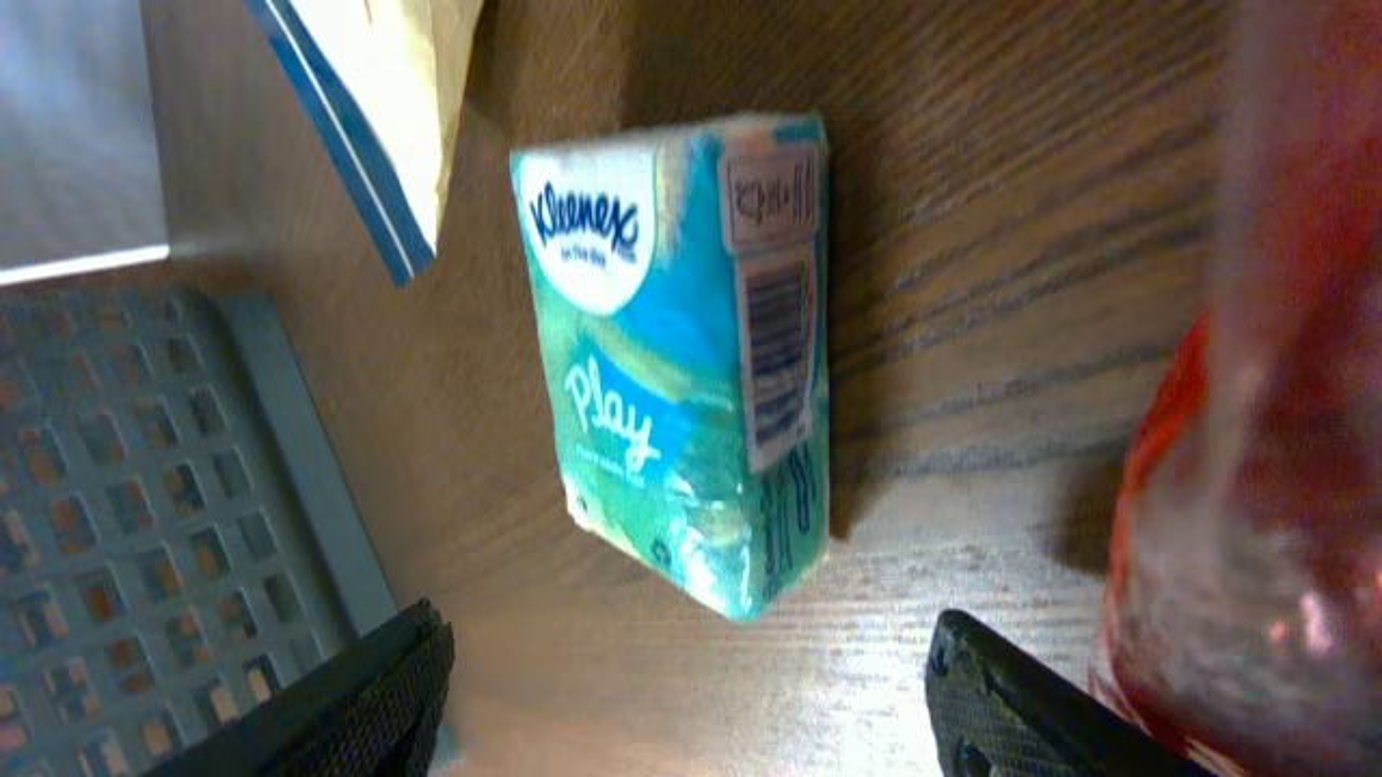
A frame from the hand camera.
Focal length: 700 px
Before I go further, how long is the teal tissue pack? 76 mm
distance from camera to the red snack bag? 79 mm
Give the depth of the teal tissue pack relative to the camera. 93 mm
